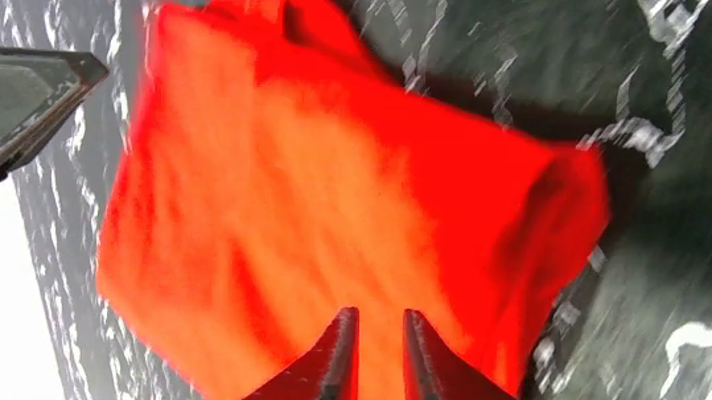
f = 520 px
Prompt: I need to line up with the red t-shirt at (341, 219). How far sideways in centimetres?
Response: Left 1.4 centimetres.

Prompt: 2 centimetres forward along the gripper axis — would that still leave it short of the red t-shirt at (341, 219)?
(1) Yes
(2) No
Response: 1

